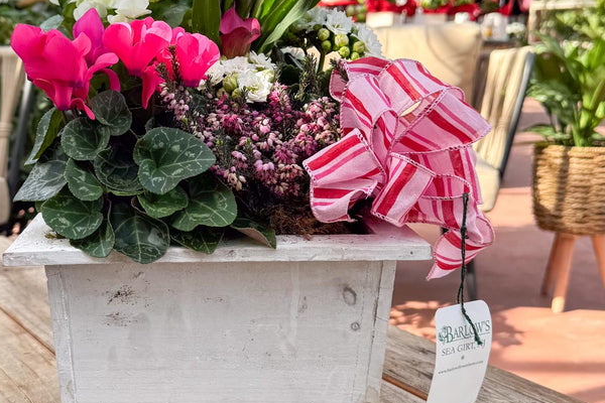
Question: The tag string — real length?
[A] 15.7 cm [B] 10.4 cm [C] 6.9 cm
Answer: B

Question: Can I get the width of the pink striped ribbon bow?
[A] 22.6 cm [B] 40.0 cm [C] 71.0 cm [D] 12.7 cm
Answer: D

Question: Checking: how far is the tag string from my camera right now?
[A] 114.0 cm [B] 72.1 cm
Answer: B

